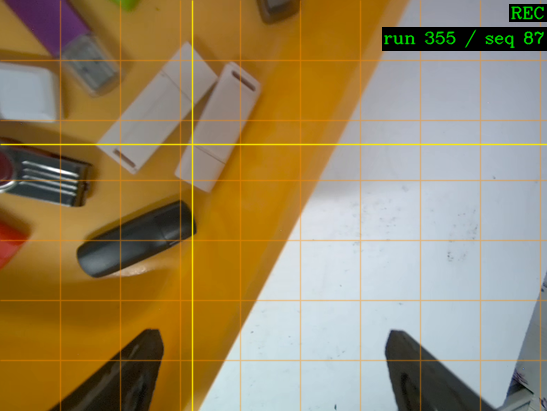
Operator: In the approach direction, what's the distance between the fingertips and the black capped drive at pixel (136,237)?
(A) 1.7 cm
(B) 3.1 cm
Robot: (B) 3.1 cm
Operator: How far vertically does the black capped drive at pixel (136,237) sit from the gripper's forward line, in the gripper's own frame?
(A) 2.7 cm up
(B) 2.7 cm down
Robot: (A) 2.7 cm up
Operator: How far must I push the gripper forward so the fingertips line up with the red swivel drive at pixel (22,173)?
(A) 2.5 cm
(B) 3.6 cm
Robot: (A) 2.5 cm
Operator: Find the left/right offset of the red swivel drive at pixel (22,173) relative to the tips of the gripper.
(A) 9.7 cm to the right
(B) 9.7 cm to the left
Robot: (B) 9.7 cm to the left
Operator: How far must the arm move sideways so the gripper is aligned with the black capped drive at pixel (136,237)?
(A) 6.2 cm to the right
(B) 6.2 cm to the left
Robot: (B) 6.2 cm to the left
